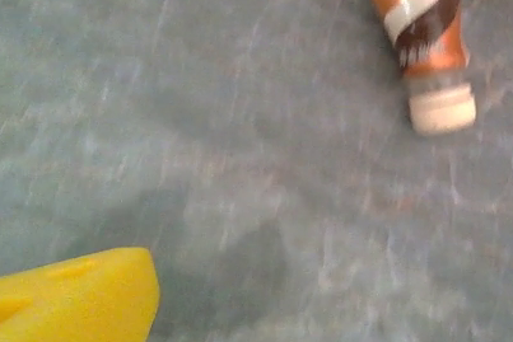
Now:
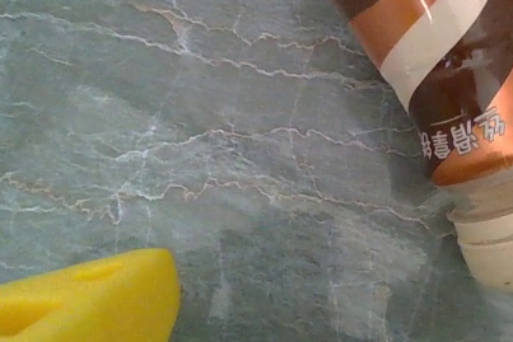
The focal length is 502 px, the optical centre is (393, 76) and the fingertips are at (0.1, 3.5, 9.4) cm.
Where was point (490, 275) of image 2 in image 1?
[423, 122]
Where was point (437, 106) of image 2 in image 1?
[411, 39]
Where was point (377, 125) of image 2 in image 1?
[372, 48]
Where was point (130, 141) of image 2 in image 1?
[243, 34]
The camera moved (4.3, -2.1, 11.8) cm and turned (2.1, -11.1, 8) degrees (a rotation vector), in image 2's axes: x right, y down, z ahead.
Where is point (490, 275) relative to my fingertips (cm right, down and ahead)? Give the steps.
In image 1: (423, 122)
Lens distortion: small
Corrected for the turn = (423, 122) rotated by (-2.1, 11.1, -8) degrees = (531, 131)
Parallax in y = 131 - 275 = -144 px
Pixels from centre = 131 - 76 = 55 px
Depth = (focal length × move down - pixels from centre × move ahead) / parallax = (502 × (-2.1) - 55 × 11.8) / (-144) = (-1054.2 - 649) / (-144) = -1703.2 / (-144) = 11.8 cm
Right of the camera = (x - centre x) × depth / focal length = (490 - 393) × 11.8 / 502 = 2.3 cm
Down from the camera = (y - centre y) × depth / focal length = (275 - 76) × 11.8 / 502 = 4.7 cm
Offset = (right, down, depth) - fingertips = (2.3, 4.7, 11.8) - (0.1, 3.5, 9.4) = (2.2, 1.2, 2.4) cm
Is that point where the fingertips would close? no
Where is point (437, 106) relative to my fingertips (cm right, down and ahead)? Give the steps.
In image 1: (411, 39)
Lens distortion: small
Corrected for the turn = (411, 39) rotated by (-2.1, 11.1, -8) degrees = (506, 48)
Parallax in x = 506 - 437 = 69 px
Pixels from centre = 506 - 393 = 113 px
Depth = (focal length × move right - pixels from centre × move ahead) / parallax = (502 × 4.3 - 113 × 11.8) / 69 = (2158.6 - 1333.4) / 69 = 825.2 / 69 = 12.0 cm
Right of the camera = (x - centre x) × depth / focal length = (437 - 393) × 12.0 / 502 = 1.1 cm
Down from the camera = (y - centre y) × depth / focal length = (106 - 76) × 12.0 / 502 = 0.7 cm
Offset = (right, down, depth) - fingertips = (1.1, 0.7, 12.0) - (0.1, 3.5, 9.4) = (1.0, -2.8, 2.6) cm
Is that point where the fingertips would close? no
